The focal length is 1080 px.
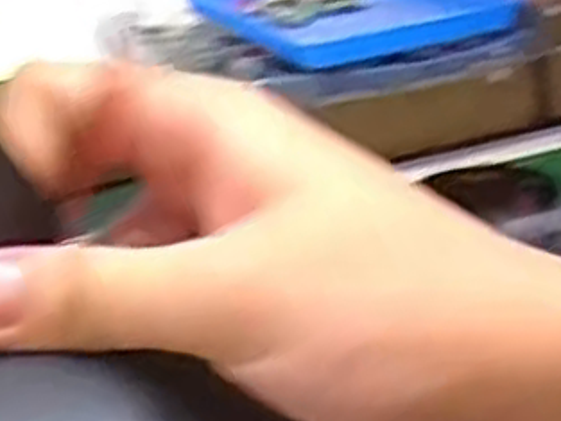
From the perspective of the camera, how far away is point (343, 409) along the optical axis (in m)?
0.19

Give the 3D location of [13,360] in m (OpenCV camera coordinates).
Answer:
(-0.047, 0.027, 0.192)

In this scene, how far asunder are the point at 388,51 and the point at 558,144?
0.19 m

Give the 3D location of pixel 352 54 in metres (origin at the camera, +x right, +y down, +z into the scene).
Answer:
(0.067, -0.146, 1.025)

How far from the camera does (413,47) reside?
1036 mm

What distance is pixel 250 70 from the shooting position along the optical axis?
100.5cm

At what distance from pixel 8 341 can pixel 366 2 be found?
0.97m

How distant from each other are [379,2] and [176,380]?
94.7cm

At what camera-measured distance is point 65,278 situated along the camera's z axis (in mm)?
192

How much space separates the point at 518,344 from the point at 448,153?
37.55 inches

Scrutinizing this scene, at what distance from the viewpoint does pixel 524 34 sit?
1026 millimetres

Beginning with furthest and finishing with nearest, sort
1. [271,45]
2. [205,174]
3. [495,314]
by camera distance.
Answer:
[271,45]
[205,174]
[495,314]

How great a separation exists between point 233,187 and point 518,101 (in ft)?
2.81

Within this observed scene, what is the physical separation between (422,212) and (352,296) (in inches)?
0.93

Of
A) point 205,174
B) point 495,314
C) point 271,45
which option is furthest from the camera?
point 271,45

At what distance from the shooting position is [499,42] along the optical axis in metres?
1.03

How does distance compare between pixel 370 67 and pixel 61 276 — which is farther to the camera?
pixel 370 67

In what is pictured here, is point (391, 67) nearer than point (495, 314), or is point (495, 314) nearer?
point (495, 314)

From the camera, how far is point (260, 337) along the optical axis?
0.601 ft

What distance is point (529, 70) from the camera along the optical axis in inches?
40.03

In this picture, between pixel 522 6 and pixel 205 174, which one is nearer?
pixel 205 174

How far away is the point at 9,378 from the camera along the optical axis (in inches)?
7.47

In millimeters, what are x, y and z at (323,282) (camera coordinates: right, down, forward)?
(7, 12, 181)
